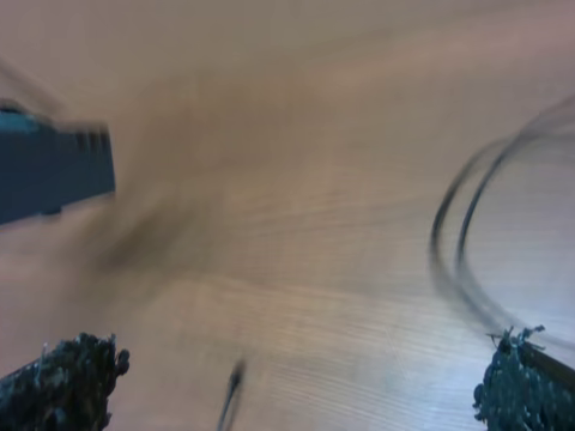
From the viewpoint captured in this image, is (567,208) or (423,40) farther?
(423,40)

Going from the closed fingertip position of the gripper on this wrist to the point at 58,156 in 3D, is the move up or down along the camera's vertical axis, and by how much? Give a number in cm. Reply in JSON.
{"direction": "up", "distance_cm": 8.8}

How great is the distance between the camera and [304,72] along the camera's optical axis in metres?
0.612

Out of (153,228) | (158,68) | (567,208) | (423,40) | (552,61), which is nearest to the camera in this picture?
(567,208)

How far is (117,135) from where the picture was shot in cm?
79.9

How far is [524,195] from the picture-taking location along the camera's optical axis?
0.365m

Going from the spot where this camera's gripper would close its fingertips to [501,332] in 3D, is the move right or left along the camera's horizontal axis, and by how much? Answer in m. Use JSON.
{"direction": "right", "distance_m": 0.179}

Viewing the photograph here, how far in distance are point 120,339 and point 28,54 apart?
644mm

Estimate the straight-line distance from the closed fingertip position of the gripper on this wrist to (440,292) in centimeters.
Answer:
30.4

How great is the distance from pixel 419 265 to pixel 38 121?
1.228ft

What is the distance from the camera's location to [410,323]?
36.2 cm

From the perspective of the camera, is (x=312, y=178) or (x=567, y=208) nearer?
(x=567, y=208)

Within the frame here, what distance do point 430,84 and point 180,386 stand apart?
47.4cm

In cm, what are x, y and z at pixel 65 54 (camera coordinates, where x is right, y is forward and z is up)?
(-43.4, 77.6, 31.6)

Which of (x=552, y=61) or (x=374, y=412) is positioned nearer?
(x=374, y=412)

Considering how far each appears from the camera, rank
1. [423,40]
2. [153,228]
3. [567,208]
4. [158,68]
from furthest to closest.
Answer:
[158,68], [153,228], [423,40], [567,208]

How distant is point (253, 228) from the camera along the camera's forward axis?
1.674 feet

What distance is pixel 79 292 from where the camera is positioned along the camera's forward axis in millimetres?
618

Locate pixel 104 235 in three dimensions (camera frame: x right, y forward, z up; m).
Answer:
(-0.302, 0.658, -0.033)

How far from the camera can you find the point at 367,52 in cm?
56.6

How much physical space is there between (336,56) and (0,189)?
1.529ft

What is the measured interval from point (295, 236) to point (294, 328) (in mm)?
111

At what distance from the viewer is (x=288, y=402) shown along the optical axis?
0.383m

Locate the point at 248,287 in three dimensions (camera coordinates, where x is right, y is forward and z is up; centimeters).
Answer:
(-4.6, 46.9, -8.7)

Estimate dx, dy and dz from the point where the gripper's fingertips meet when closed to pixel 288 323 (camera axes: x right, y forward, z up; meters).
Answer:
(-0.003, 0.327, -0.083)

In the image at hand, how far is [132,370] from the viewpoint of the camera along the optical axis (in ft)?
1.624

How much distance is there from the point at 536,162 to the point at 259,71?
1.504 feet
